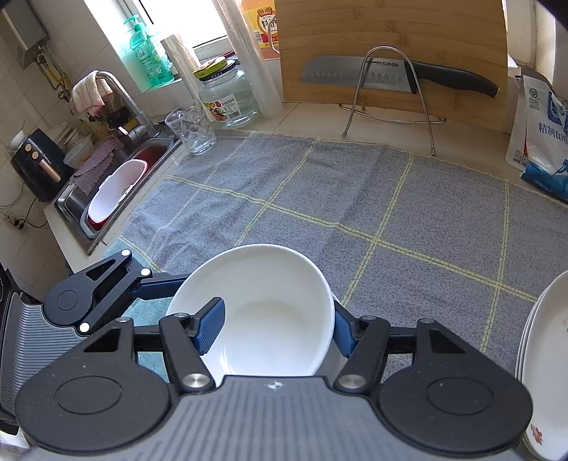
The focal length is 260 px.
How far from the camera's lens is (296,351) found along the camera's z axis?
13.8cm

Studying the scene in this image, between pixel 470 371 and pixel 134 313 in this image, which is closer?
pixel 470 371

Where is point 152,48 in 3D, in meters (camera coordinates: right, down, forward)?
(-0.380, -0.603, 0.596)

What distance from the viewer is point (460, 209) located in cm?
25.6

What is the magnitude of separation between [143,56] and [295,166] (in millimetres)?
709

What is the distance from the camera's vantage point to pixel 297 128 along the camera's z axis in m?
0.45

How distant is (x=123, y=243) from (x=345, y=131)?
16.71 inches

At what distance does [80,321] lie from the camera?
5.09 inches

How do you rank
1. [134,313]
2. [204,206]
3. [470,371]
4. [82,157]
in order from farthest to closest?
[82,157], [204,206], [134,313], [470,371]

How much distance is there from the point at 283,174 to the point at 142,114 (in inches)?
22.11

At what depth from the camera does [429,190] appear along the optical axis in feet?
0.94

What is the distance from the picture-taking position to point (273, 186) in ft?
1.23

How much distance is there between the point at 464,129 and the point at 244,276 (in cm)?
42.5

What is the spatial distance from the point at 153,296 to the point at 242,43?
44.9 centimetres

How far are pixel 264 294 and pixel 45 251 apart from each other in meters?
2.04

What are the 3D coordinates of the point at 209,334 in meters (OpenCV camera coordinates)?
(-0.028, 0.040, 0.108)

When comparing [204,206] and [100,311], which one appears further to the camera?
[204,206]

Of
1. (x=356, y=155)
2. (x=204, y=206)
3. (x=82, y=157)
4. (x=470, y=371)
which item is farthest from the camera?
(x=82, y=157)

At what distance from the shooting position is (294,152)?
404 mm

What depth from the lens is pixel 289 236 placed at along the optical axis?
0.32m

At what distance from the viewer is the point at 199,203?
0.41m

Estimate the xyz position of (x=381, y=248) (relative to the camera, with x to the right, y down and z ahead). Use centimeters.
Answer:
(11.3, 0.7, 26.7)

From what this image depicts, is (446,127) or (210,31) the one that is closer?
(446,127)
